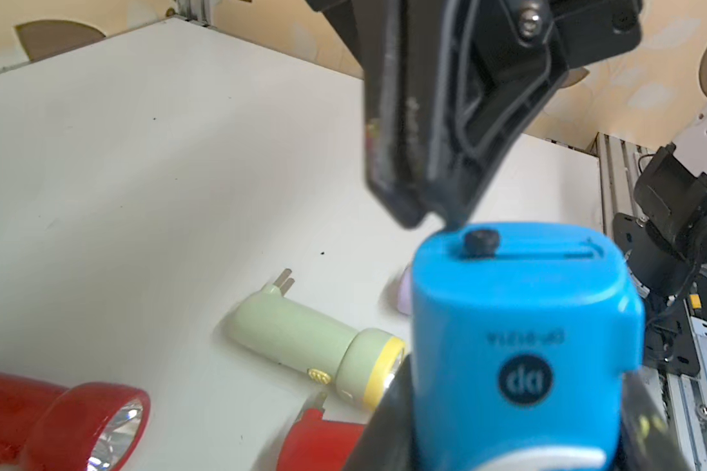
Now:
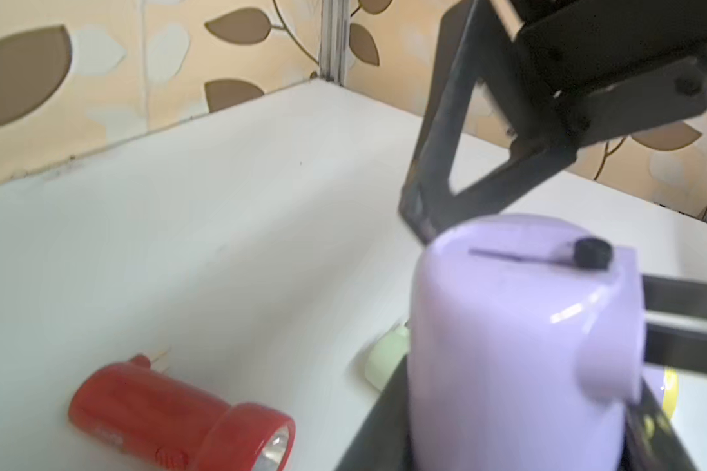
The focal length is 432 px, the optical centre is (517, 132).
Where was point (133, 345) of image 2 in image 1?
out of view
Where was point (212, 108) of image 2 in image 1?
[32, 56]
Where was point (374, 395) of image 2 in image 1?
[244, 353]
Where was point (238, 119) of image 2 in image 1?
[68, 69]
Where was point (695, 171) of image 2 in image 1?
[584, 107]
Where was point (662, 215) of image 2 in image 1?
[552, 151]
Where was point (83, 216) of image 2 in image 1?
out of view
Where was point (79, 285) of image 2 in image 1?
out of view
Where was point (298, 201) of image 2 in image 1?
[152, 162]
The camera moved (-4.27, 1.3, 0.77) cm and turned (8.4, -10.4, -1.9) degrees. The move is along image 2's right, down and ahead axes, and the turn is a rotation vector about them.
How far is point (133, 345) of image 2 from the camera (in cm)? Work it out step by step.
Same point in image 1: out of view, so can't triangulate
Depth ≈ 30.8 cm
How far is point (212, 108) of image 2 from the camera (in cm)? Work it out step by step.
Same point in image 1: (32, 56)
Lens distortion: small
With the camera's turn undone = (32, 56) rotated by (-8.4, 10.4, 1.9) degrees = (187, 115)
Parallax in x = 187 - 212 = -25 px
Pixels from centre = 187 - 517 = -330 px
Depth = (focal length * move right - pixels from centre * move ahead) / parallax = (432 * (-4.27) - (-330) * 0.77) / (-25) = (-1844.64 - (-254.1)) / (-25) = -1590.54 / (-25) = 63.6 cm
